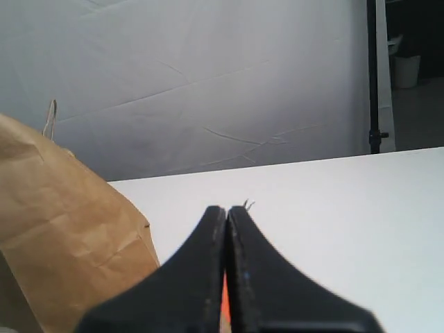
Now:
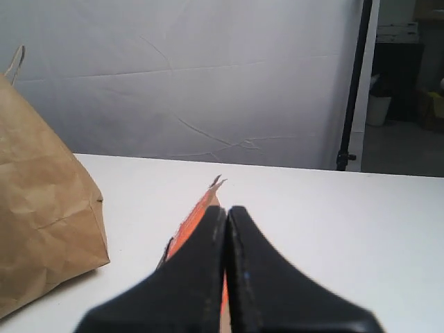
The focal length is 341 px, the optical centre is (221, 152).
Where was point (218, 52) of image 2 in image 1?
[230, 58]
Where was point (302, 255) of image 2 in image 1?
[344, 249]
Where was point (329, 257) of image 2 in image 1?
[370, 246]
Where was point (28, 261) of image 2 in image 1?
[96, 296]
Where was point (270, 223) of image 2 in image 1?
[308, 221]
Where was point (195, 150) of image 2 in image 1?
[226, 155]
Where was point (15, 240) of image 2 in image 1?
[81, 280]
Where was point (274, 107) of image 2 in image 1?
[295, 99]
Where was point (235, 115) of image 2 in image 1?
[258, 115]
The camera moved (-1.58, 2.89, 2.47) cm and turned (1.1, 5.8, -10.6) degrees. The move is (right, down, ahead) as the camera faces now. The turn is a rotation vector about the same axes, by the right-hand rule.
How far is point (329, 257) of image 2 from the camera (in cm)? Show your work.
Match in image 1: (370, 246)
Lens distortion: small
Corrected for the turn = (370, 246) rotated by (-1.1, -5.8, 10.6) degrees = (312, 272)
Shift in x = 312 - 329 = -17 px
Pixels from centre = 312 - 221 = 91 px
Depth = (focal length × move right - pixels from centre × move ahead) / shift = (341 × (-1.58) - 91 × 2.47) / (-17) = (-538.78 - 224.77) / (-17) = -763.55 / (-17) = 44.9 cm
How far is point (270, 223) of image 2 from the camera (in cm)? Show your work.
Match in image 1: (308, 221)
Lens distortion: small
Corrected for the turn = (308, 221) rotated by (-1.1, -5.8, 10.6) degrees = (258, 238)
Shift in y = 238 - 223 = 15 px
Pixels from centre = 238 - 152 = 86 px
Depth = (focal length × move down - pixels from centre × move ahead) / shift = (341 × 2.89 - 86 × 2.47) / 15 = (985.49 - 212.42) / 15 = 773.07 / 15 = 51.5 cm
